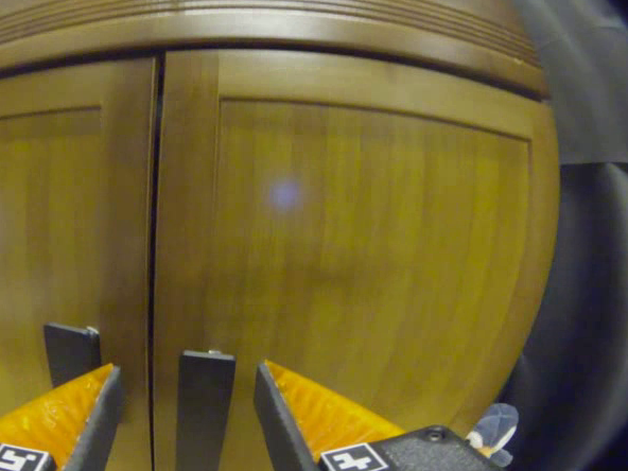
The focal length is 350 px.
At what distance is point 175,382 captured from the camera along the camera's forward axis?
190 millimetres

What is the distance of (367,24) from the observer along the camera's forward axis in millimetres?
160

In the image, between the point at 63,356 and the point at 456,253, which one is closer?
the point at 63,356

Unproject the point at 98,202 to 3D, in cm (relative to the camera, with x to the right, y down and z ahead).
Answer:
(-11.9, -2.2, 16.1)

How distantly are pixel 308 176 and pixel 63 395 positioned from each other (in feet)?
0.543

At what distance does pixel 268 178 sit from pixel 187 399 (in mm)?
155

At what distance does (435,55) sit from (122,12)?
0.186 m

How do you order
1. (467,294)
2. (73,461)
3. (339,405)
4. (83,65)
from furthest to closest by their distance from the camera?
(467,294) → (83,65) → (339,405) → (73,461)

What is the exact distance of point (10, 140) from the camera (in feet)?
0.462

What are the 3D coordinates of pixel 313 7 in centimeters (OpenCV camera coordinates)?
(1.5, -14.3, 15.4)

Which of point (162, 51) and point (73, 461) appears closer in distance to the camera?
point (73, 461)

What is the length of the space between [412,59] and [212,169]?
0.143 metres

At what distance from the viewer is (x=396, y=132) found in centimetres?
18.3

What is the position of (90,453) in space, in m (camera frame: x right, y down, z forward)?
(-0.059, 0.078, 0.066)

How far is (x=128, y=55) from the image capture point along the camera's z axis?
149mm

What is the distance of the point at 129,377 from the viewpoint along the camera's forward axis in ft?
0.612

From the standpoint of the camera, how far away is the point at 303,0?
0.153 metres

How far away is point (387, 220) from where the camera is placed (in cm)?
19.1

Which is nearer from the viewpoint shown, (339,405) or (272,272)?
(339,405)

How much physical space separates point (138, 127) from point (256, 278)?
0.116 metres

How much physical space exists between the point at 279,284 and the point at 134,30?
0.606 feet

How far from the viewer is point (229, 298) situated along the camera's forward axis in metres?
0.185

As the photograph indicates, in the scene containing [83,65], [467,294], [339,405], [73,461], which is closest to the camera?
[73,461]
